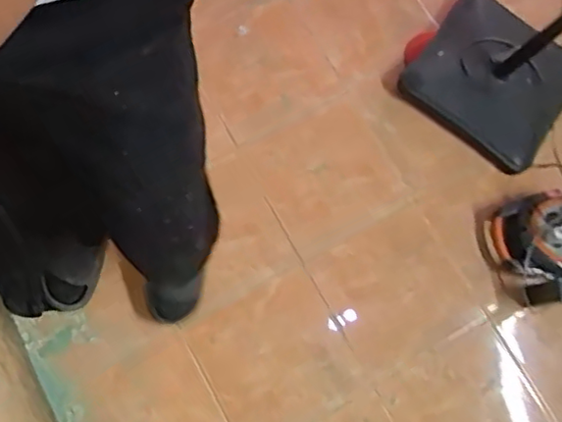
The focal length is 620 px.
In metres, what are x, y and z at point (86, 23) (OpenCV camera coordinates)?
(-0.152, -0.147, 0.475)

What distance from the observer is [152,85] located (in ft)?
1.74

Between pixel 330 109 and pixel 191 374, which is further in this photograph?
pixel 330 109

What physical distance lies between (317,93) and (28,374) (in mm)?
874

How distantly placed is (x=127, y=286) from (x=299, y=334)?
0.37 m

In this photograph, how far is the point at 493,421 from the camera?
1.32 m

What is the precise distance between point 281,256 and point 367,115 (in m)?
0.39

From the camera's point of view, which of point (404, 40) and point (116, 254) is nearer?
point (116, 254)

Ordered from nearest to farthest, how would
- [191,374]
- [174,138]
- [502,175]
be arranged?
[174,138] < [191,374] < [502,175]

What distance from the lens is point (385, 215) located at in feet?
4.55

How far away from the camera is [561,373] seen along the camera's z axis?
4.354ft

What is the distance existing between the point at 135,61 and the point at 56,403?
3.020 ft

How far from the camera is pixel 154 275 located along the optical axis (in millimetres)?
706

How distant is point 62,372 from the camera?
4.017 ft

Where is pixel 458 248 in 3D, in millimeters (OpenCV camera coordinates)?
(381, 81, 1373)

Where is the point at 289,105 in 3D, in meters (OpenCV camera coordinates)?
(0.020, -0.247, 1.460)

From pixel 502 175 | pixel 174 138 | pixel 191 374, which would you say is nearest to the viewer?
pixel 174 138

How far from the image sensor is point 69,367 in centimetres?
123.0

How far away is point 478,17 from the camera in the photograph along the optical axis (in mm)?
1483

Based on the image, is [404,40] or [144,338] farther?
[404,40]

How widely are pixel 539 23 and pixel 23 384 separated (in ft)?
4.84

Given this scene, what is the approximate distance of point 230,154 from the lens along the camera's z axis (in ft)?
4.59

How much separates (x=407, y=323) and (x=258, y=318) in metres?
0.32
